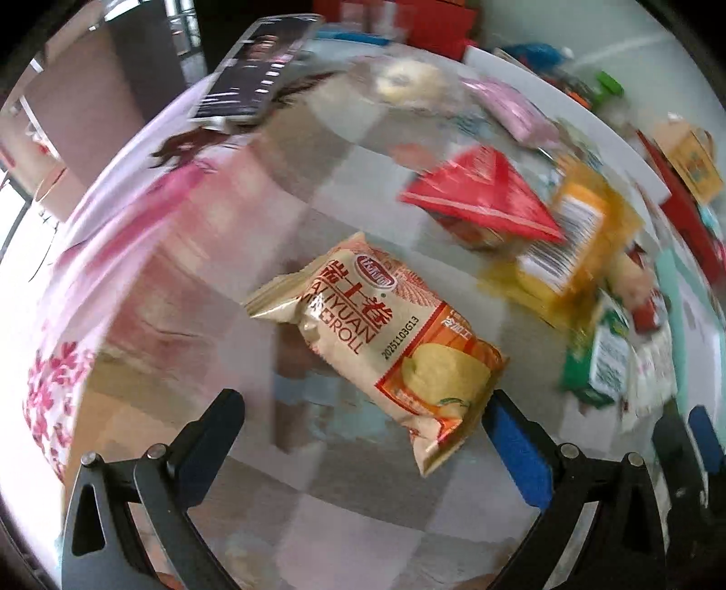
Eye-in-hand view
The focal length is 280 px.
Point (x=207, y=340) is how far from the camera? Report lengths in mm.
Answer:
about 121 millimetres
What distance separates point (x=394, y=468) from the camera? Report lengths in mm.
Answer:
about 112 millimetres
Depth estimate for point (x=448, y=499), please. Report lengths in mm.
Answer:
about 107 millimetres
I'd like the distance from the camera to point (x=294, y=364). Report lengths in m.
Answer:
about 0.125 metres
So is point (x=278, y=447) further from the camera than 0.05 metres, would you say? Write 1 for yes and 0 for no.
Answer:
1
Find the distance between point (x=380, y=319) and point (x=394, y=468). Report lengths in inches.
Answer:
about 2.8 inches
